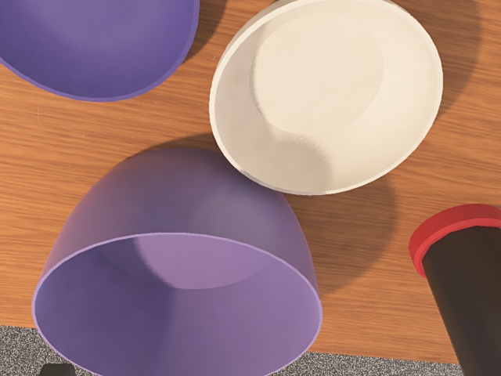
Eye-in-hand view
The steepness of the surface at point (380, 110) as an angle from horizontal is 38°.
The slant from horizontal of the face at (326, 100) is 0°.
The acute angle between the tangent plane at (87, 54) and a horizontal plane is 30°.
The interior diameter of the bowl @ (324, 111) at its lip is 130 millimetres.
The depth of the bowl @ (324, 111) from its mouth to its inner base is 37 millimetres.
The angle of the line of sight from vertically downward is 42°.
